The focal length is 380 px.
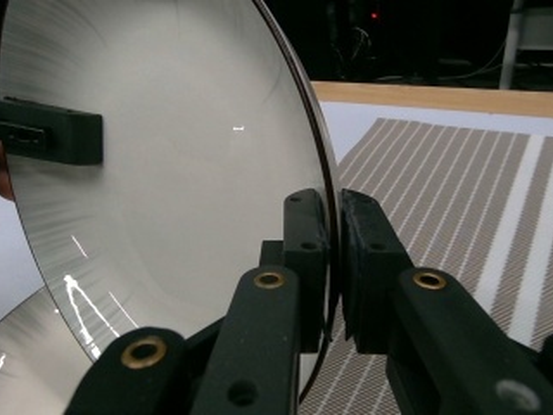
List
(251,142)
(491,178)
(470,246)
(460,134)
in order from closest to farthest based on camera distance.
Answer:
(251,142) → (470,246) → (491,178) → (460,134)

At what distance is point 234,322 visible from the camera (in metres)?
0.060

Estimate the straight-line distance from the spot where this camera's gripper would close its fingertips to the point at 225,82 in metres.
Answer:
0.060

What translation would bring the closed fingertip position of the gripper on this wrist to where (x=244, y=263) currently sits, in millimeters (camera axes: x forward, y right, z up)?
(32, -26, -15)

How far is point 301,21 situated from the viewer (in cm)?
156.6

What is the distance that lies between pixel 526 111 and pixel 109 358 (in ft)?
1.459

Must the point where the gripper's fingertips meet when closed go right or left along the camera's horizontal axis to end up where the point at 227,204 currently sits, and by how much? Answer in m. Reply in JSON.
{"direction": "left", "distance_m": 0.033}

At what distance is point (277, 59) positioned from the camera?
10.3 cm

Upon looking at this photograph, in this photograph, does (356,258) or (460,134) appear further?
(460,134)

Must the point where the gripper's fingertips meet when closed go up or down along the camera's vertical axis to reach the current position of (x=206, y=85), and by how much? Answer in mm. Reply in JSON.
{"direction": "up", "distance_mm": 50}

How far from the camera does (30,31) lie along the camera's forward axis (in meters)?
0.152

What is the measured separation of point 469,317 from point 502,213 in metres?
0.249

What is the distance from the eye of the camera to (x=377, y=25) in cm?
172.3

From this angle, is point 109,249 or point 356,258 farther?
point 109,249

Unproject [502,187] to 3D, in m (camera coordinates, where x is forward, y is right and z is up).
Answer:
(0.285, 0.177, 0.016)

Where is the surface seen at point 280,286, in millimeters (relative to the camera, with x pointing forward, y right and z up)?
(68, 1, -14)

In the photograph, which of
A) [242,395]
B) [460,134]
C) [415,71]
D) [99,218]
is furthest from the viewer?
[415,71]

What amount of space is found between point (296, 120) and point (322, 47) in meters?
1.668

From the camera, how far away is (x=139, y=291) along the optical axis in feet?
0.597

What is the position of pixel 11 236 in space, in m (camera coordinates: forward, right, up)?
(0.408, -0.280, -0.030)

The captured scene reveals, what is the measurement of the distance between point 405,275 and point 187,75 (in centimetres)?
10.8

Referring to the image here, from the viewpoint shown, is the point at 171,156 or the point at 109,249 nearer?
the point at 171,156

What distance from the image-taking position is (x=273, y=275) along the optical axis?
0.234 ft

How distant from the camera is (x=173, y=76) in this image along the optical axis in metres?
0.143

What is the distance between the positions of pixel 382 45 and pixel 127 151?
181.8 cm

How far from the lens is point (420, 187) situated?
0.310 meters

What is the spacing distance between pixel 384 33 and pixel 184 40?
5.986 ft
